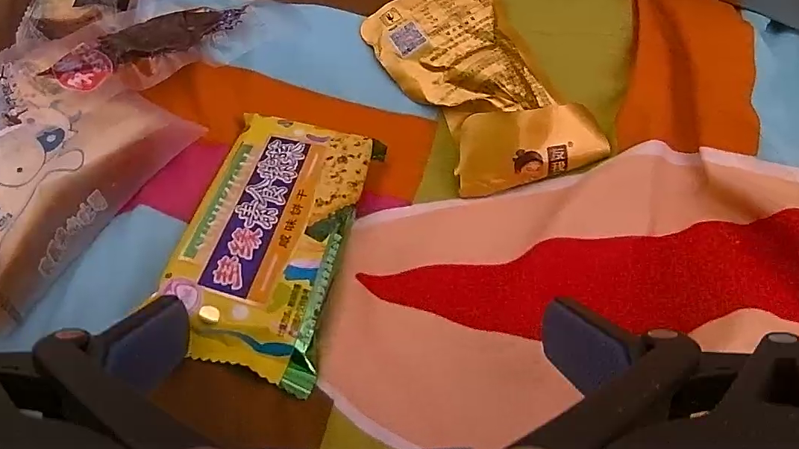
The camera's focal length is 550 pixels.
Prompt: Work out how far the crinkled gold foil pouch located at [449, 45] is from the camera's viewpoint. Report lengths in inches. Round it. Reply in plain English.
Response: In camera coordinates, the crinkled gold foil pouch located at [449, 45] has a depth of 9 inches.

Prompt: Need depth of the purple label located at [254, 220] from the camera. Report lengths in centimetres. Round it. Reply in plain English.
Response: The z-distance from the camera to the purple label located at [254, 220] is 18 centimetres.

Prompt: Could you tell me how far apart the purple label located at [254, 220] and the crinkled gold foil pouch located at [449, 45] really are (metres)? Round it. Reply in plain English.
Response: Straight-line distance, the purple label located at [254, 220] to the crinkled gold foil pouch located at [449, 45]: 0.11 metres.

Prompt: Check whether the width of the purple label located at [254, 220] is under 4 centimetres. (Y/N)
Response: Y

